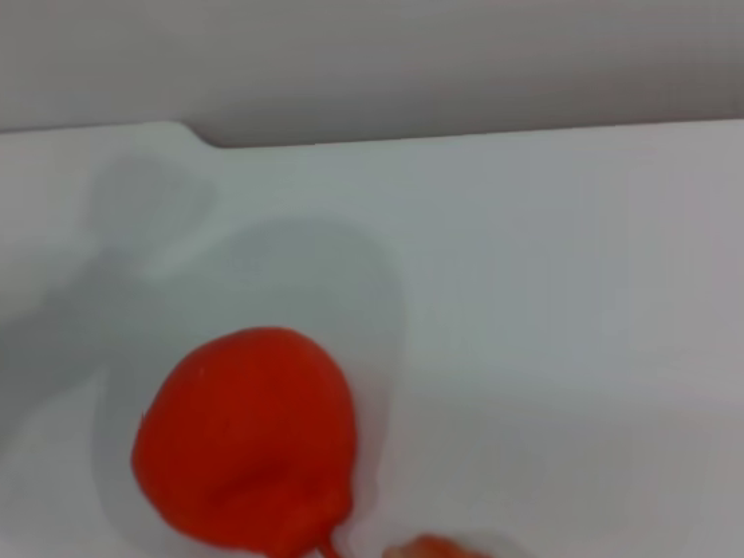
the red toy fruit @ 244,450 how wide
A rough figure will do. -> Roughly 8 cm
